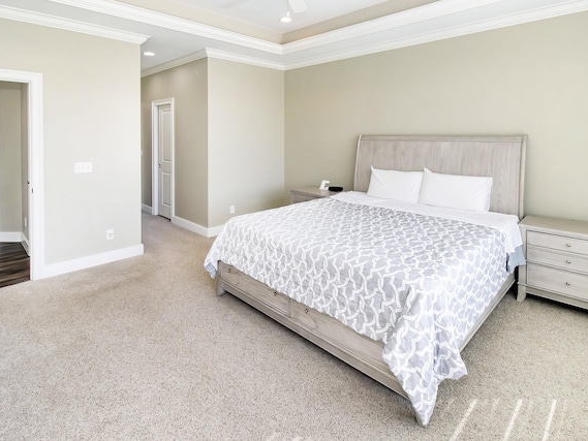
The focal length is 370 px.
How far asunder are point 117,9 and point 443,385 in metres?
4.19

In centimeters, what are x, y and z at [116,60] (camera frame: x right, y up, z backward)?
(-199, 179, -416)

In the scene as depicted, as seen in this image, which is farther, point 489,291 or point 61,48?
point 61,48

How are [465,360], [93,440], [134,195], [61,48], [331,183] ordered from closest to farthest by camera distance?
[93,440], [465,360], [61,48], [134,195], [331,183]

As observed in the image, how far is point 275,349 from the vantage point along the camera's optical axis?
2.58m

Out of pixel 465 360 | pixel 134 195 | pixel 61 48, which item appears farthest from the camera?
pixel 134 195

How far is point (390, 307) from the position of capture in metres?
1.98

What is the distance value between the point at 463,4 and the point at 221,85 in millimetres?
3213

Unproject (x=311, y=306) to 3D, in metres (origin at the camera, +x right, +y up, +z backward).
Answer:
(0.12, -0.57, -2.44)

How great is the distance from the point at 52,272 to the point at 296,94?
162 inches

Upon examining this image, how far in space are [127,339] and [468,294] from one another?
7.85 feet

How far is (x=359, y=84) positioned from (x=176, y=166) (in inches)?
125

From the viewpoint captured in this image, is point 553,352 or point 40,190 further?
point 40,190

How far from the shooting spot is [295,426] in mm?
1889

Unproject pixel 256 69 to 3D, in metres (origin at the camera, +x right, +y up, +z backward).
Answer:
(-0.57, 2.32, -5.65)

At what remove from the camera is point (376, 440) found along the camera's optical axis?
1786 millimetres

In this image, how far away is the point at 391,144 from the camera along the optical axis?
452cm

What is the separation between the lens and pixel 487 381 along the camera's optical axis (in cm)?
221

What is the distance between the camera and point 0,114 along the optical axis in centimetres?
486

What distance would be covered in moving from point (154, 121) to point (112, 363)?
200 inches

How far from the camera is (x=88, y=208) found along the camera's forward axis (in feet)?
13.7

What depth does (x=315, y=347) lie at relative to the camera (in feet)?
8.55
